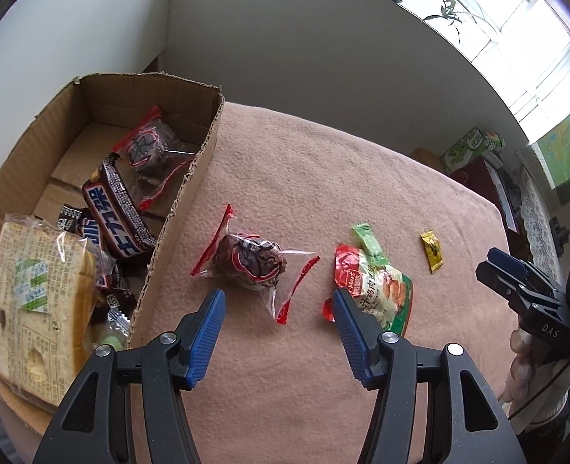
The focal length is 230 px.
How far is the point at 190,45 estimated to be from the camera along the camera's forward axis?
440 mm

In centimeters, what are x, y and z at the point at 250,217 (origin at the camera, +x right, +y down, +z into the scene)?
(-2.7, -1.2, 18.1)

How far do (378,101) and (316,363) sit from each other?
29.49 inches

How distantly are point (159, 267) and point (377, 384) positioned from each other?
111 millimetres

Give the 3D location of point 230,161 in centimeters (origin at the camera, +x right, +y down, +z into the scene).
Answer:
(-4.8, -6.2, 19.5)

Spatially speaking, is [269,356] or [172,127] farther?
[172,127]

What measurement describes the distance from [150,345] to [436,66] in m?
0.83

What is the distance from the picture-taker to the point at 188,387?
0.06 metres

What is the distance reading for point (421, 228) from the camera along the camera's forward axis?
244mm

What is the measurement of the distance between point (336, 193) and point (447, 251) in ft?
0.58

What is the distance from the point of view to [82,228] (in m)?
0.12

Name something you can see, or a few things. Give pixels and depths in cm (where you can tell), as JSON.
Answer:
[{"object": "red-green pouch", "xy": [378, 287], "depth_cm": 17.9}, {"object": "clear red-edged packet", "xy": [253, 262]}, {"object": "bread bag", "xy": [37, 302]}, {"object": "cardboard box", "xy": [204, 158]}, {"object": "yellow candy", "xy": [433, 251], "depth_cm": 22.7}, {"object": "green candy", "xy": [371, 243], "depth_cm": 20.0}]

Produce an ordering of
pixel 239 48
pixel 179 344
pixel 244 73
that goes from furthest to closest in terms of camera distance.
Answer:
1. pixel 244 73
2. pixel 239 48
3. pixel 179 344

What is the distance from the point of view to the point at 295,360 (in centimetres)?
14.9

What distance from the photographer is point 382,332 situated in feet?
0.25

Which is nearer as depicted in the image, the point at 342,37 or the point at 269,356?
the point at 269,356

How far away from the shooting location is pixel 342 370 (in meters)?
0.16

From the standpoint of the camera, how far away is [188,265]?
0.499ft
